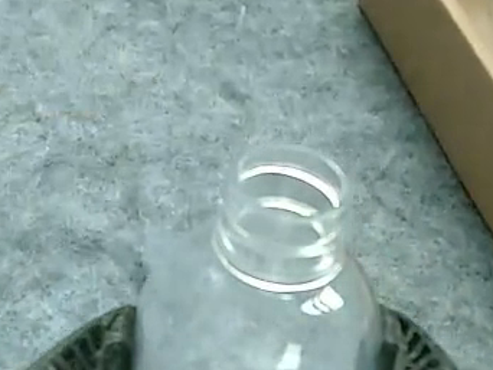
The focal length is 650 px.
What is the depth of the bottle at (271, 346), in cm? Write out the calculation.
Actual size ~ 4.1 cm
Opposite edges: (138, 343), (377, 350)
Apparent size = sqrt((377 - 138)**2 + (350 - 343)**2) = 239 px
Distance from the camera = focal length * actual size / apparent size = 650 * 4.1 / 239 = 11.2 cm
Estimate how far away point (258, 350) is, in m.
0.103
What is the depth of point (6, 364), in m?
0.180
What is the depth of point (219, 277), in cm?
10.3
